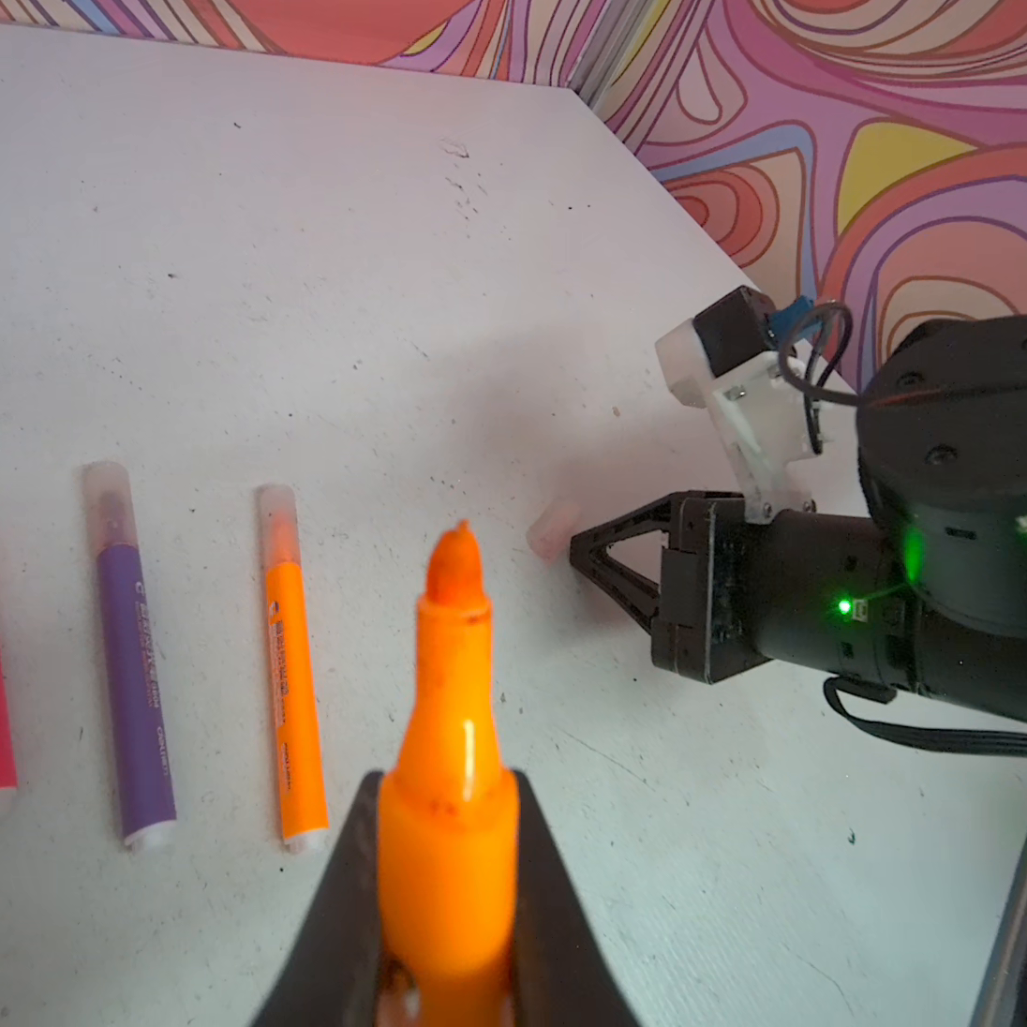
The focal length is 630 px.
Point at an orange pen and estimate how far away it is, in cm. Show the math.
Location: (446, 813)
Opposite edges: (387, 774), (512, 774)
Apparent size = 512 - 387 = 125 px
True size ≈ 1.4 cm
Depth = focal length * true size / apparent size = 630 * 1.4 / 125 = 7.1 cm
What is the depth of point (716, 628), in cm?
24.4
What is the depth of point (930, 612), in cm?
20.4
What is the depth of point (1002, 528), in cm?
15.0
